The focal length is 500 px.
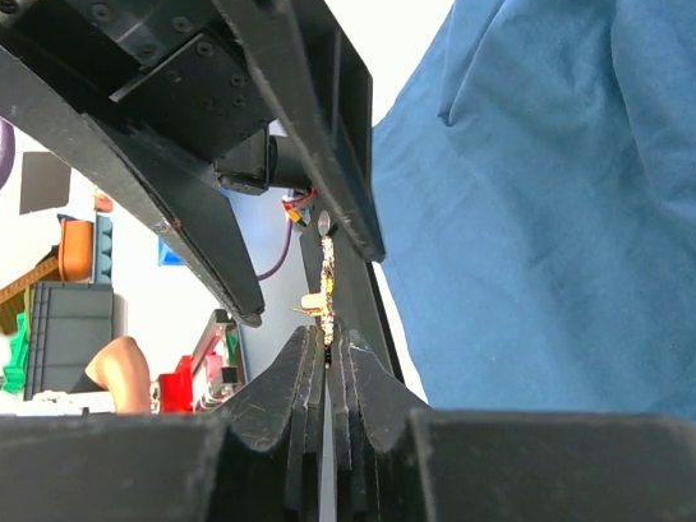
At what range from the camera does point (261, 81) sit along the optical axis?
0.451 ft

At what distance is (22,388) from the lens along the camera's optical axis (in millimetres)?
2038

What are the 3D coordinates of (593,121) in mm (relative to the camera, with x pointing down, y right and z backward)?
(-67, 118, -244)

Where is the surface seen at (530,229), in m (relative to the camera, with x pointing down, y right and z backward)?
(-0.019, 0.111, -0.309)

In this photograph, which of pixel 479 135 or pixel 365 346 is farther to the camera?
pixel 479 135

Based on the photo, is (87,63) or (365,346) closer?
(365,346)

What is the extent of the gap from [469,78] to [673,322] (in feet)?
0.546

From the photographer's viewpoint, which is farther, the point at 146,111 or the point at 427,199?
the point at 427,199

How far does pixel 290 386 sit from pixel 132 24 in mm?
122

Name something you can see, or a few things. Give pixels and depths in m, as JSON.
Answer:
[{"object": "brooch", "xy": [328, 289], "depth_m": 0.142}]

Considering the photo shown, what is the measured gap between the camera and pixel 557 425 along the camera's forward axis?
3.3 cm

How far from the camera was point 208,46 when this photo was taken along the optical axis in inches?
6.30

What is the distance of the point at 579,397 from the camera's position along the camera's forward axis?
28.6cm

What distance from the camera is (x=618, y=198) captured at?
25.5 cm

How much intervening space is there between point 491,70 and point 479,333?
0.591 feet

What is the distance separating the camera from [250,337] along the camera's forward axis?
0.840 m

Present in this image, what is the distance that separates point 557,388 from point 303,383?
250 millimetres

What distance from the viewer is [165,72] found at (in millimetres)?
163
